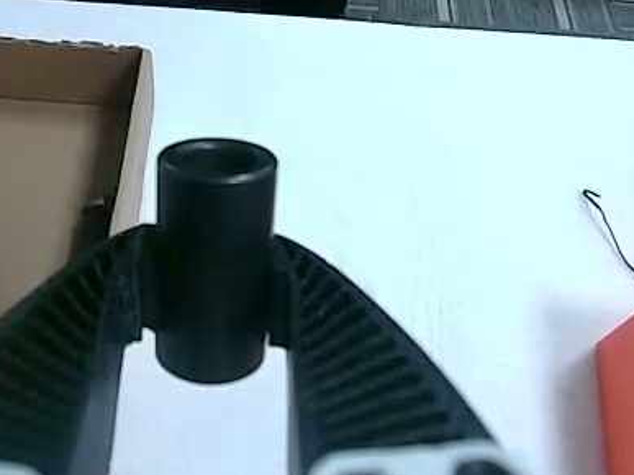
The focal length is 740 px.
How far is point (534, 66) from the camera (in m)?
0.44
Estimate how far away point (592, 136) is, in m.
0.42
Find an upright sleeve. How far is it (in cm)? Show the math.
Pixel: (215, 218)
Edges: (156, 256), (273, 266)
Size in the image = √((273 - 156)² + (266 - 256)²) = 117 px
Actual size ≈ 2.2 cm
Depth = focal length · actual size / size in the image = 740 · 2.2 / 117 = 13.9 cm
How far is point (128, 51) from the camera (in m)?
0.38
